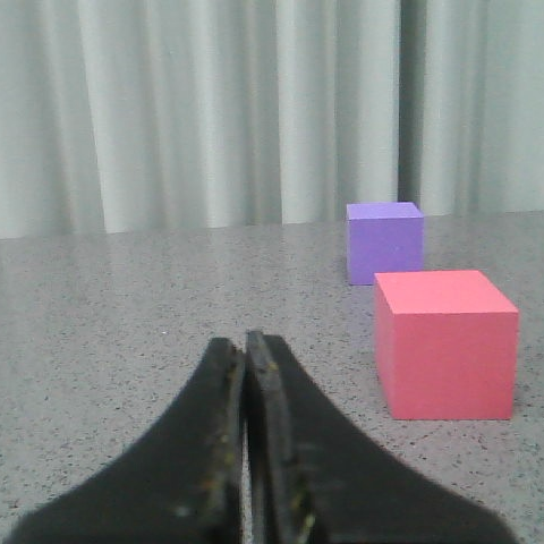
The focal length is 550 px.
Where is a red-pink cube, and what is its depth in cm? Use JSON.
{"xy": [444, 322], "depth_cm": 27.5}
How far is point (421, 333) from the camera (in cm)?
27.8
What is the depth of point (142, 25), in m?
0.681
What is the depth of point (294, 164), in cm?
69.1
